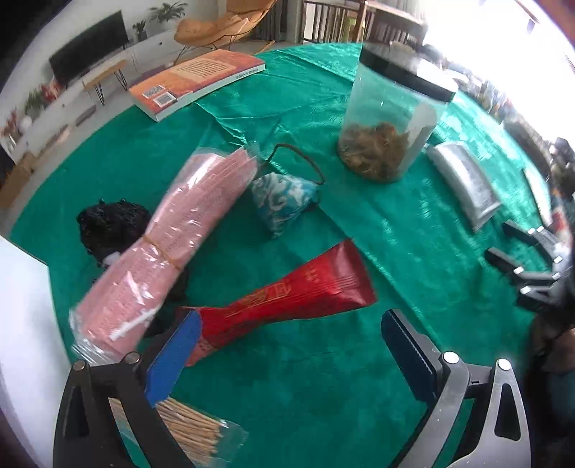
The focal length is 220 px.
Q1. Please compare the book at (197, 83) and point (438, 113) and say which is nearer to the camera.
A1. point (438, 113)

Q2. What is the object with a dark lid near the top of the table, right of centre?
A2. It is a clear jar with something brown inside.

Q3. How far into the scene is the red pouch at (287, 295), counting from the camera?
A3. 4.6 in

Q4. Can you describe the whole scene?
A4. Several items lie on a green-covered table, including a shiny red packet, a pink plastic-wrapped pack, a dark-lidded clear jar and an orange book. Two dark gripper fingers come in from the bottom edge. Behind the table there is a room with a chair and other furniture, with bright light coming in at the top right.

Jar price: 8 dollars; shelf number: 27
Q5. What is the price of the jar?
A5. The jar costs 8 dollars.

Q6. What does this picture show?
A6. A gripper reaches over a table with a green covering, where a red packet, a pink wrapped pack, a jar and other small items are spread out.

